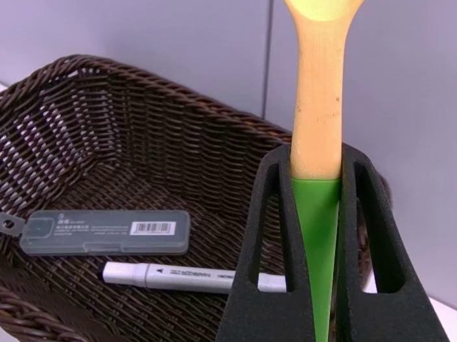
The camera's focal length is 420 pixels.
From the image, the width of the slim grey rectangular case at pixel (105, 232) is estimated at 36 mm.
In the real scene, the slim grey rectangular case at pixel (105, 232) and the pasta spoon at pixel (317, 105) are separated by 273 mm, point to point.
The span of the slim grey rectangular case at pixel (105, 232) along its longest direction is 143 mm.
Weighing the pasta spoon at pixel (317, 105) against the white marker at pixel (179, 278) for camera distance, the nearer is the pasta spoon.
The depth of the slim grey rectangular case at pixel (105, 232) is 325 mm.
